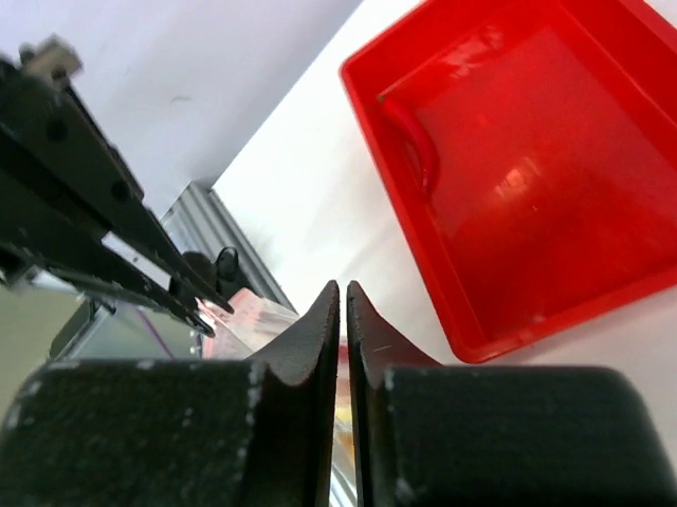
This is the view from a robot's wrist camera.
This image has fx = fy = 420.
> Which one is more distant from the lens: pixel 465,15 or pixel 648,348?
pixel 465,15
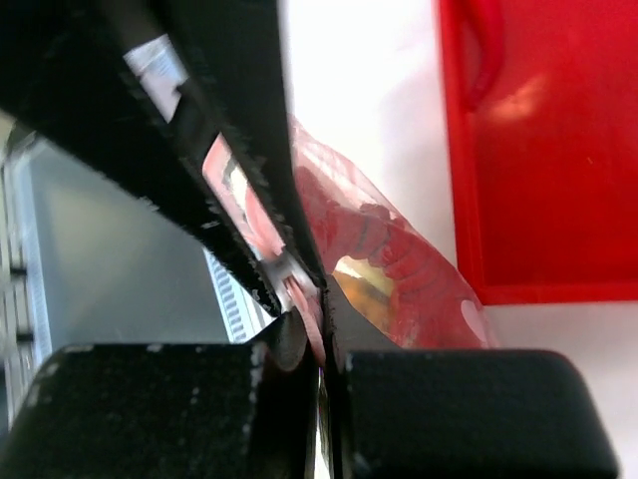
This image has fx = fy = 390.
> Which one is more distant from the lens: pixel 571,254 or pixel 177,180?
pixel 571,254
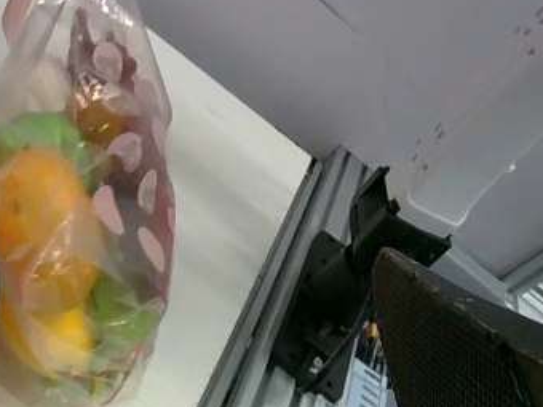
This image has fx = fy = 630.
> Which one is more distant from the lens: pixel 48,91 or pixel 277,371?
pixel 277,371
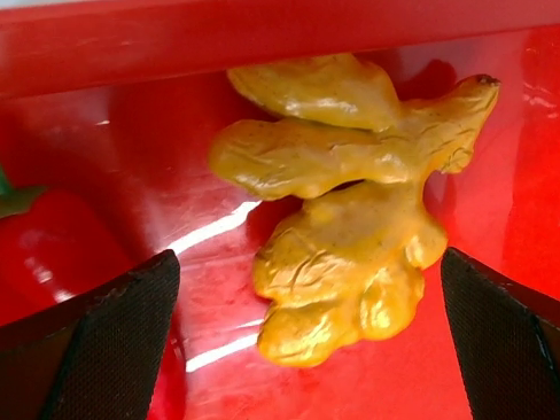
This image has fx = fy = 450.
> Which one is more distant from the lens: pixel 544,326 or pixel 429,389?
pixel 429,389
